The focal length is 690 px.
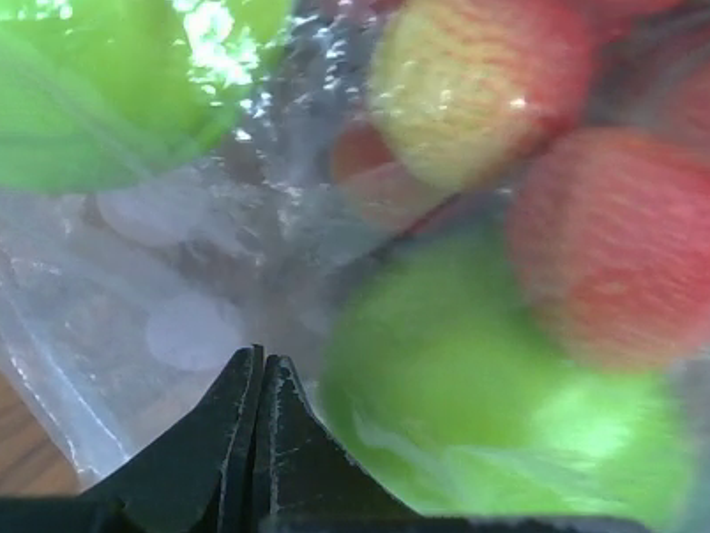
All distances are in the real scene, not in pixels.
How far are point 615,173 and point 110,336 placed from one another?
0.415 ft

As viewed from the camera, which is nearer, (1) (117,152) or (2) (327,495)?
(2) (327,495)

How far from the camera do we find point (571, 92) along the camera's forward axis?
124mm

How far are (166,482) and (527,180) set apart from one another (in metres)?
0.085

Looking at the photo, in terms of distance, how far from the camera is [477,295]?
141 mm

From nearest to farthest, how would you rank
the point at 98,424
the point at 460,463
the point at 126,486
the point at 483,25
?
1. the point at 126,486
2. the point at 483,25
3. the point at 460,463
4. the point at 98,424

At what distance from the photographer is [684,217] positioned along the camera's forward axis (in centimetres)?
12.3

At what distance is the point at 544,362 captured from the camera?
138 mm

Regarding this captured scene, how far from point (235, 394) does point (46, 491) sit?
120mm

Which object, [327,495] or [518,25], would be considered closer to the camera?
[327,495]

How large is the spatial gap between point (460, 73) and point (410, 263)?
43mm

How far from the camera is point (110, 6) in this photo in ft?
0.381

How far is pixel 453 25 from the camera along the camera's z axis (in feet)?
0.395

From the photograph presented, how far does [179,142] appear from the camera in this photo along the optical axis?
0.134m

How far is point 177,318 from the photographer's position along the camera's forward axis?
17.3 cm

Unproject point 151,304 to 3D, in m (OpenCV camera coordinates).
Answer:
(-0.052, 0.010, 0.173)

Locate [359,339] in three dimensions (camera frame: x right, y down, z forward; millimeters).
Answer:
(1, 16, 153)

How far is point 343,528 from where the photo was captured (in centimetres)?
3.3

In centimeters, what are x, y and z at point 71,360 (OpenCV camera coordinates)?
(-7.6, 2.5, 18.0)

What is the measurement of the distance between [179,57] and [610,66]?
0.078 m

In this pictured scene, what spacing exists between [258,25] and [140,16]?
0.021 metres

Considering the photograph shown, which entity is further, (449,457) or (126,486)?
(449,457)

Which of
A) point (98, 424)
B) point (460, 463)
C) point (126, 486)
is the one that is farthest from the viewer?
point (98, 424)
